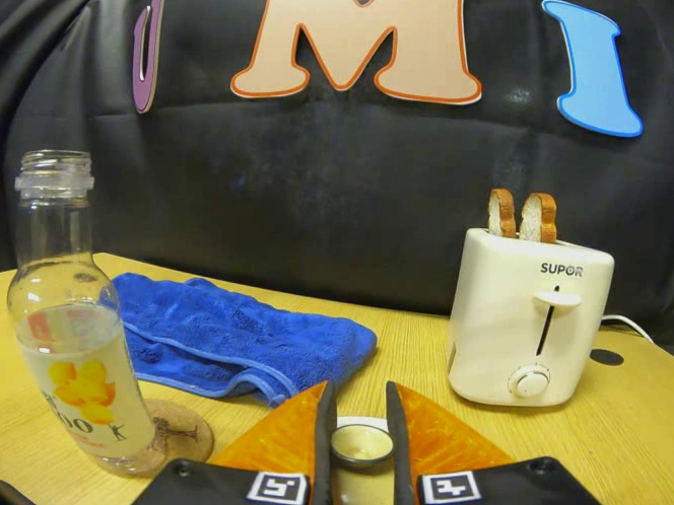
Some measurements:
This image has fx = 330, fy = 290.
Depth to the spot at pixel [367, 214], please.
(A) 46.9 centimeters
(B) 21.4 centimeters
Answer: A
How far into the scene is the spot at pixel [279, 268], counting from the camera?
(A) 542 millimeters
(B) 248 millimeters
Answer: A
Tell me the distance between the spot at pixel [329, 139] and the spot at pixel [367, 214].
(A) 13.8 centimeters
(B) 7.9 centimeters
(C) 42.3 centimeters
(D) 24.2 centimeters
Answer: A
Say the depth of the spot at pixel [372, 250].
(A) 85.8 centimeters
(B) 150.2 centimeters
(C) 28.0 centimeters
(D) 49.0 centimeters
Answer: D
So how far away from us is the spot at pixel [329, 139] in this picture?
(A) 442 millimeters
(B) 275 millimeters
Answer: A
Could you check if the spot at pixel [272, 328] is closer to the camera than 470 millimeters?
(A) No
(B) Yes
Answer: B
